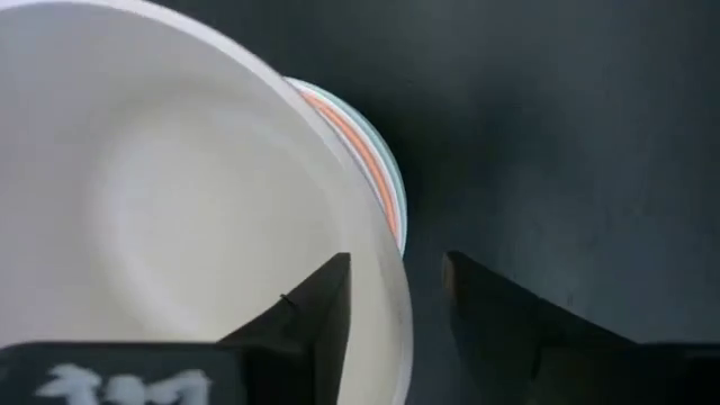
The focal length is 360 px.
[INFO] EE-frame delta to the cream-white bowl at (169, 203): left: 9.6 cm, then up: 0.0 cm, then forward: 5.2 cm
